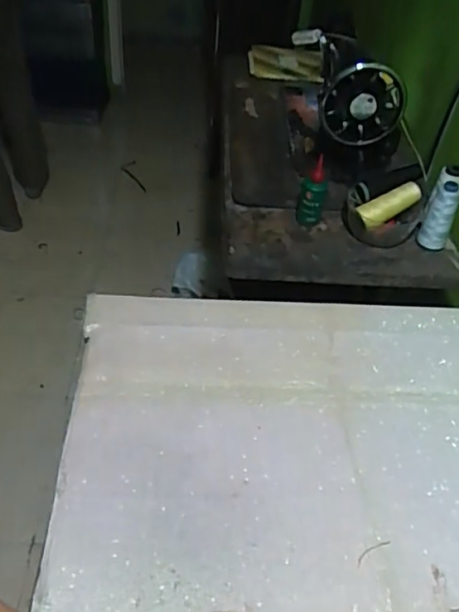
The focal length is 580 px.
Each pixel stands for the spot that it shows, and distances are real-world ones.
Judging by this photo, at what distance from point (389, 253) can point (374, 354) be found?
0.820ft

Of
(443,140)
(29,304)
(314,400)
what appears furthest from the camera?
(29,304)

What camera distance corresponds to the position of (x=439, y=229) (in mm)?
914

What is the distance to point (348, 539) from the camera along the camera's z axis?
0.582m

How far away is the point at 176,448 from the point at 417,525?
10.42 inches

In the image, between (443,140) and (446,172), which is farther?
(443,140)

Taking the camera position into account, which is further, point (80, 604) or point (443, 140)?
point (443, 140)

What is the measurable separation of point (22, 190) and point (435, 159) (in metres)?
1.638

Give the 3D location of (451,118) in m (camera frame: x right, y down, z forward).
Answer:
(0.390, -0.330, 1.020)

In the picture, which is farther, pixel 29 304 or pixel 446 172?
pixel 29 304

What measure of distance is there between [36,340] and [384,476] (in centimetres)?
131.6

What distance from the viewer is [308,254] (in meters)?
0.933

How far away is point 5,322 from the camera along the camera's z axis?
5.788 feet

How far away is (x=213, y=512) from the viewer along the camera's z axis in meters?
0.595

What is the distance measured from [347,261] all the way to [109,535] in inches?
21.58

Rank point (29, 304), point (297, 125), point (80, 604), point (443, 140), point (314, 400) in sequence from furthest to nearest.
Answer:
point (29, 304) > point (297, 125) > point (443, 140) > point (314, 400) > point (80, 604)

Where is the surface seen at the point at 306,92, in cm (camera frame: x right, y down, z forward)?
(16.7, -46.0, 124.6)

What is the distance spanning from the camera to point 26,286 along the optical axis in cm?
186.6

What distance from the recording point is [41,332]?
1750 mm

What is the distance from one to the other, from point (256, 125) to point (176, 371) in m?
0.692

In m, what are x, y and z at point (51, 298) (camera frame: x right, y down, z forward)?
(-0.568, -0.025, 1.852)

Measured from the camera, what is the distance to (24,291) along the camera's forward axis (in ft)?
6.080

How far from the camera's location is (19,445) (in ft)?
4.771
